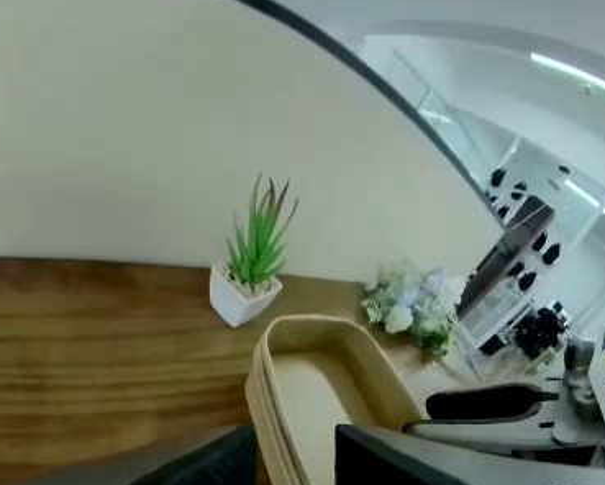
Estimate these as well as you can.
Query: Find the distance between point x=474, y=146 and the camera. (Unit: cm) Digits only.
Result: 301.9
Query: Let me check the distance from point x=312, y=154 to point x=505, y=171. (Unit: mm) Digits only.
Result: 3538
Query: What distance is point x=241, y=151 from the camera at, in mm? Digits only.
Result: 233
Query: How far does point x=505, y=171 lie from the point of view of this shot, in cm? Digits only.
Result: 264.5
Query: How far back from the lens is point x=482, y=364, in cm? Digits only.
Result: 214.9
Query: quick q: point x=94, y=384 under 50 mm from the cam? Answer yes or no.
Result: No.
